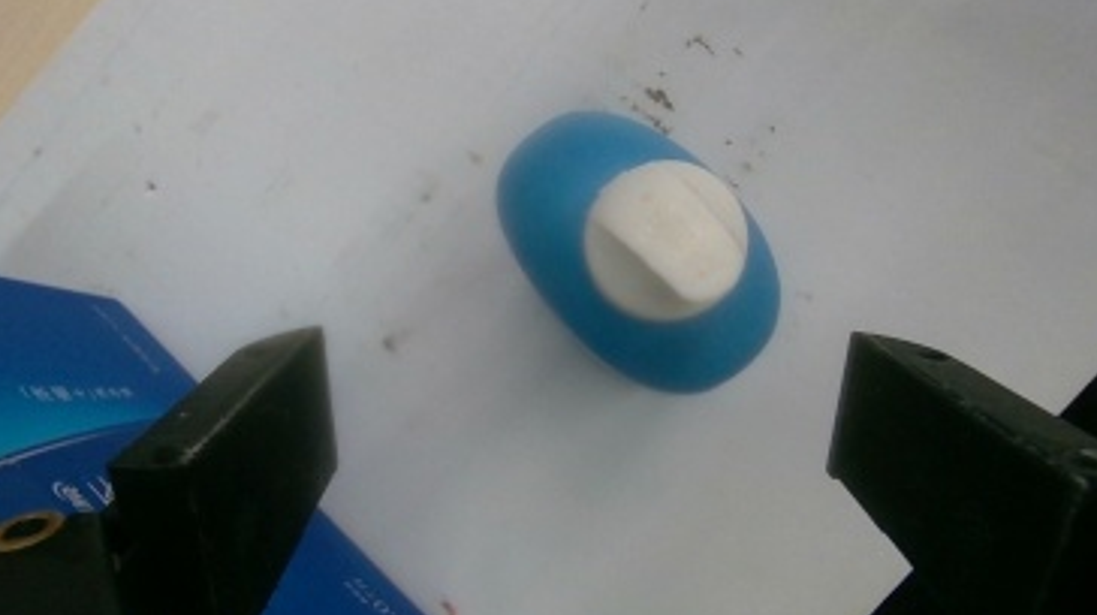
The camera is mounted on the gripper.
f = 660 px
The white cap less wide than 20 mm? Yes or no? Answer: No.
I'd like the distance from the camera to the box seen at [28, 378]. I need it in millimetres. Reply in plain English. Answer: It's 233 mm away.
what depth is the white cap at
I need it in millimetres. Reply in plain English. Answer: Approximately 123 mm.
